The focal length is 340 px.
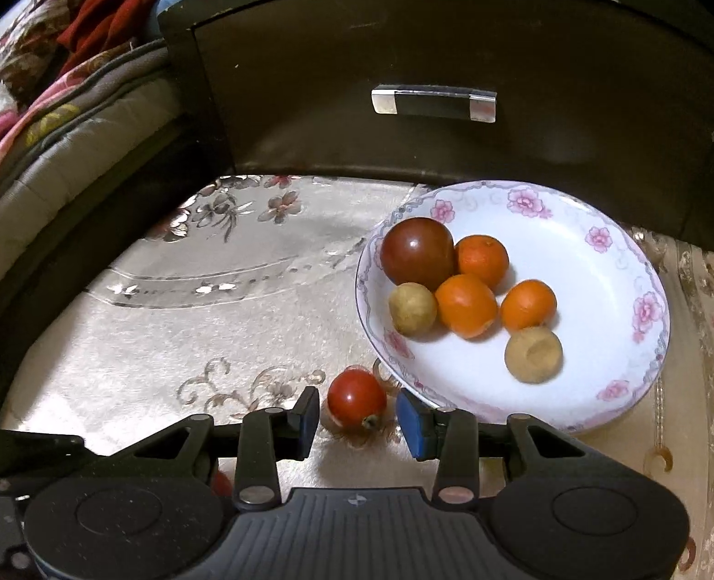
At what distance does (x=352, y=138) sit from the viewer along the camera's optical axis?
0.27 m

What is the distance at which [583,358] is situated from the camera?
0.487 feet

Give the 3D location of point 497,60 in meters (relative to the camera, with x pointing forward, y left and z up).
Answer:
(0.177, -0.094, 0.158)

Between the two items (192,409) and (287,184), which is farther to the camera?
(287,184)

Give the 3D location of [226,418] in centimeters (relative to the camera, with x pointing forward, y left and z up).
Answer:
(16.9, 7.3, -7.1)

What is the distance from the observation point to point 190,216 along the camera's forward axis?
316 mm

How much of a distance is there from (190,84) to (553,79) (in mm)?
332

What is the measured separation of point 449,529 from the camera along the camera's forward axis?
44 mm

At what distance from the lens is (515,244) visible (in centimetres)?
20.9

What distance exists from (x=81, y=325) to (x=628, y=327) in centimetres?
40.3

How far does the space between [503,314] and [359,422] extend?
0.09m

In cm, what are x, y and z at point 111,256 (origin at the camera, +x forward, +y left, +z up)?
(28.2, 25.1, 3.9)

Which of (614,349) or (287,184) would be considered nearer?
(614,349)

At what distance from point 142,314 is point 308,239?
0.486 feet

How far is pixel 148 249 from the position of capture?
0.938 feet

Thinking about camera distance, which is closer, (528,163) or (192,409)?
(192,409)

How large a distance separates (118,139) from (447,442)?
1.247 feet

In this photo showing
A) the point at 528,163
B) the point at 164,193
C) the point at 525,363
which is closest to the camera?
the point at 525,363

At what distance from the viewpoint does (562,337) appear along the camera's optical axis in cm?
16.1

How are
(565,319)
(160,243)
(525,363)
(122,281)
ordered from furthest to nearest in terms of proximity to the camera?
(160,243), (122,281), (565,319), (525,363)

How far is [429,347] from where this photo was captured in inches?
6.71

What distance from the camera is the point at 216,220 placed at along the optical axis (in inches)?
11.93

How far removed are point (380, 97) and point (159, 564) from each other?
262 millimetres
